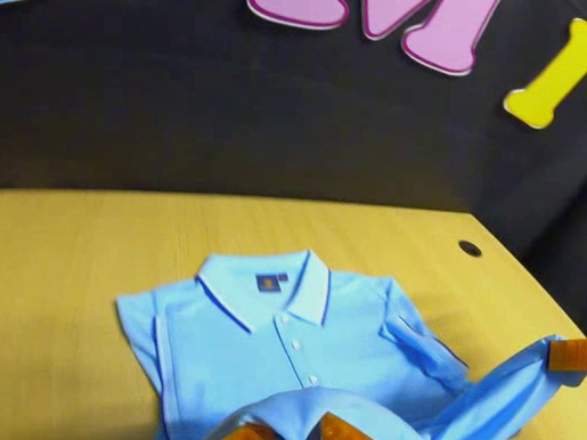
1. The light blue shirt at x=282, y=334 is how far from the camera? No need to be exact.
Close to 375 mm.
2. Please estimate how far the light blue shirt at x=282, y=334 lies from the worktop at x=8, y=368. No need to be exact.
It's about 295 mm.
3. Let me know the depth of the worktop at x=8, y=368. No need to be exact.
It's 240 mm away.
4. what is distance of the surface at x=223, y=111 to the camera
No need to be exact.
It's 419 mm away.
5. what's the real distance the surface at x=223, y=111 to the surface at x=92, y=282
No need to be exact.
Best guess: 277 mm.
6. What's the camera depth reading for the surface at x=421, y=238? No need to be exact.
Approximately 643 mm.
